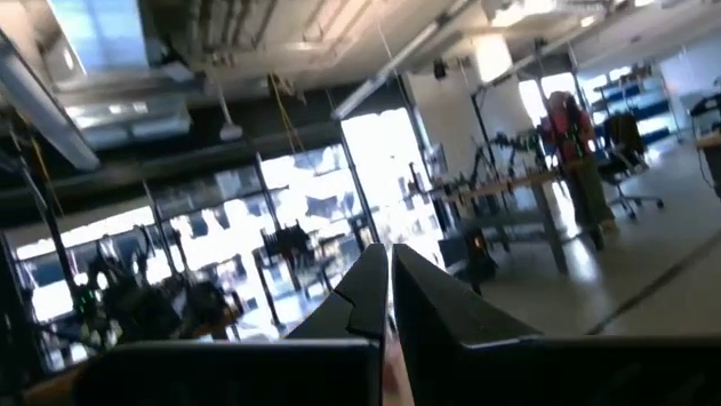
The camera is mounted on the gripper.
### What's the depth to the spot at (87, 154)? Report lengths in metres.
Roughly 3.47 m.

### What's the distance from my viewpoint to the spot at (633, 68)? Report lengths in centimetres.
Roughly 437 cm.

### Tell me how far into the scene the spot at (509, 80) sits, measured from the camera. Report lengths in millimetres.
Roughly 4544 mm.

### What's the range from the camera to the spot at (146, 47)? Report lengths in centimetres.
Roughly 275 cm.

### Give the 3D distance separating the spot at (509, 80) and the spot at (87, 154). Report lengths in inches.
Roughly 183 in.

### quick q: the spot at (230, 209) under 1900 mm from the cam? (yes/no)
No.

